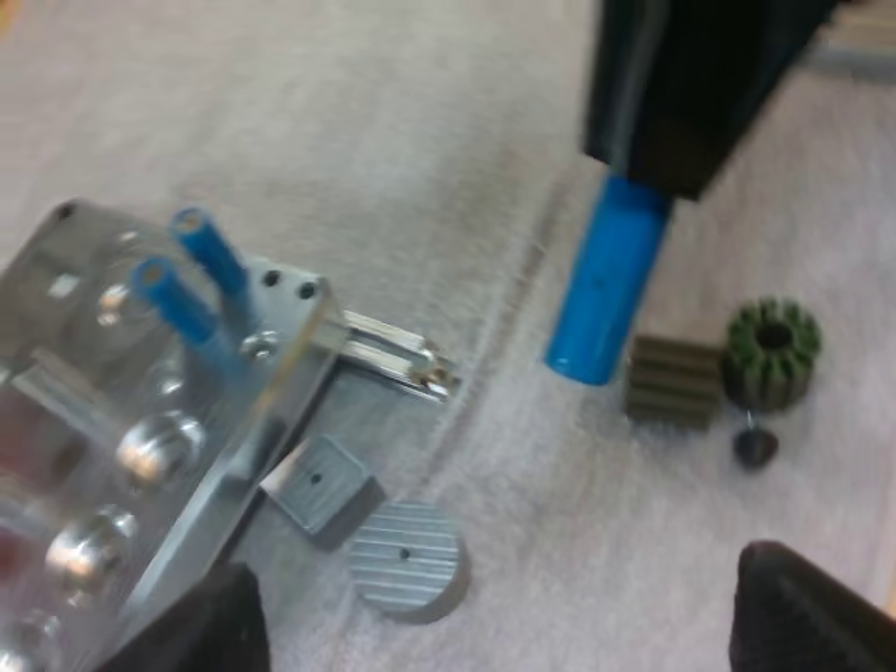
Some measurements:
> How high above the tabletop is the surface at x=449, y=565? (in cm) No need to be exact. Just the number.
3
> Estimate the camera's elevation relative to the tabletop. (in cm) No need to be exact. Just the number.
39
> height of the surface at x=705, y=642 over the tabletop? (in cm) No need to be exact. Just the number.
0
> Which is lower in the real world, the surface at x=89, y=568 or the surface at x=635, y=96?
surface at x=89, y=568
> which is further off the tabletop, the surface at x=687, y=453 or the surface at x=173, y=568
surface at x=173, y=568
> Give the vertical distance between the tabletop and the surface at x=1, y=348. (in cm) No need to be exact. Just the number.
6
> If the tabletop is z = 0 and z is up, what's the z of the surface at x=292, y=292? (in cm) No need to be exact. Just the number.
6
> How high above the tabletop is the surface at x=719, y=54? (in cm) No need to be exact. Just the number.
28
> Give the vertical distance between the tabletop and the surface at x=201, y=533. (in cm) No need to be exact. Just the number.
4
